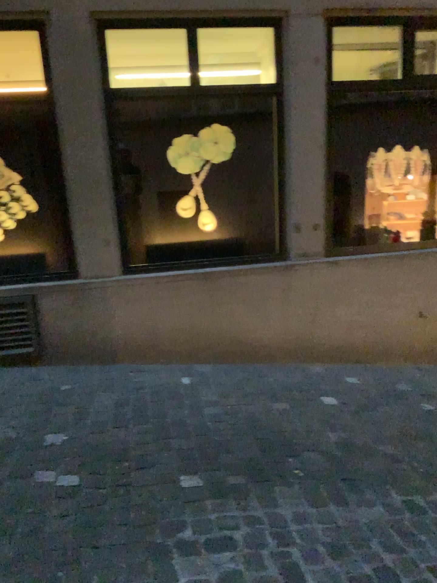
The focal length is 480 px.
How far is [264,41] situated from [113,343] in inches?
98.2

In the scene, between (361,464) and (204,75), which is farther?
(204,75)

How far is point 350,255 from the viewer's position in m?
3.59

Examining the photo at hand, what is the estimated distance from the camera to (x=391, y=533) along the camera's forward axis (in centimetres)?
199

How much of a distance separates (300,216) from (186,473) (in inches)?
78.9

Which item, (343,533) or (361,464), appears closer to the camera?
(343,533)

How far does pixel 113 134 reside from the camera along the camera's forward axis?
3.19 m

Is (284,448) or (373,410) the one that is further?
(373,410)

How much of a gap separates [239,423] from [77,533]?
1.13 metres

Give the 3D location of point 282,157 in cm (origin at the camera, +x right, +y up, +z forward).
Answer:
(46, 91, 341)

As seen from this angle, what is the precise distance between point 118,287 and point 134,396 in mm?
789

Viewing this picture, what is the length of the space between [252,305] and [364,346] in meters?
0.97

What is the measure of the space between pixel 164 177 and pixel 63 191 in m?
0.68

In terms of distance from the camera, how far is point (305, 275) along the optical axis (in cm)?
356

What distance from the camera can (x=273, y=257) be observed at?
11.6ft

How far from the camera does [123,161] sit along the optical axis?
3.25 m

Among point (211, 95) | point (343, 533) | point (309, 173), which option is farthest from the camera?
point (309, 173)

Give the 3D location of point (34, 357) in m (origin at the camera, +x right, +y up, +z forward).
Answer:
(-1.28, -0.50, 3.35)

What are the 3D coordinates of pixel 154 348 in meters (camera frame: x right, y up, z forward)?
(-0.46, -0.46, 3.50)

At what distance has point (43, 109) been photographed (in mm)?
3066

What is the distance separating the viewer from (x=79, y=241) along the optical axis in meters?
3.28

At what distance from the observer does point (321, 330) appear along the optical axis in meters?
3.68

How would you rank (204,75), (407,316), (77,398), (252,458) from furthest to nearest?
(204,75), (407,316), (77,398), (252,458)
